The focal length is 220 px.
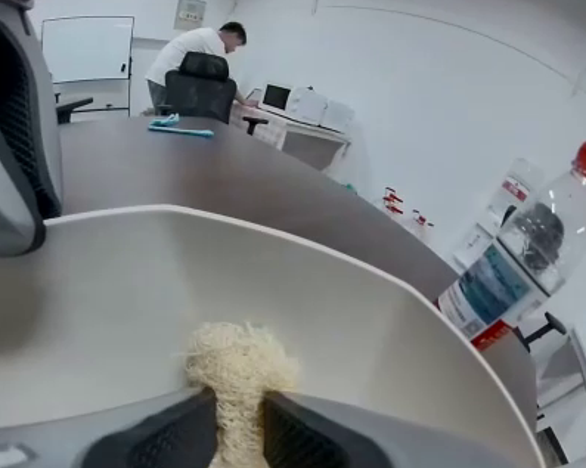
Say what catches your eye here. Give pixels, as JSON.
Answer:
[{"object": "small notice", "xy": [188, 11]}]

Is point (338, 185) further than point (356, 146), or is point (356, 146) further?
point (356, 146)

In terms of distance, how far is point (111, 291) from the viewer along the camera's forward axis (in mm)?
76

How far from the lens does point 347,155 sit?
2562mm

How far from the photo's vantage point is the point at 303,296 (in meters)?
0.104

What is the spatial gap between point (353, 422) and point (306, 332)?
4.9cm

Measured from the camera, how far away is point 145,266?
0.084 m

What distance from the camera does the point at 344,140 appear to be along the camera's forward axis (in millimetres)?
2487

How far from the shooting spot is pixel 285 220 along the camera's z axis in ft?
1.023

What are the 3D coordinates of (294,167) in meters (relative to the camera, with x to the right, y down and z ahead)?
(0.006, -0.159, 0.552)

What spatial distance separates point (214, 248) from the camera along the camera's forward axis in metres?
0.094

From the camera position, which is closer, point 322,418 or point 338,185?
point 322,418

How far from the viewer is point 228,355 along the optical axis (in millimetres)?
99

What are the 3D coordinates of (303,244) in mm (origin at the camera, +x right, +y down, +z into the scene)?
(5, 4, 99)

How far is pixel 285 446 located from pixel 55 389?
119mm

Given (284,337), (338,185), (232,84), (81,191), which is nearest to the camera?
(284,337)

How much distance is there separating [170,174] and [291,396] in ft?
1.141

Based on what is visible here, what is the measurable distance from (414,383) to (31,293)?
0.184 m
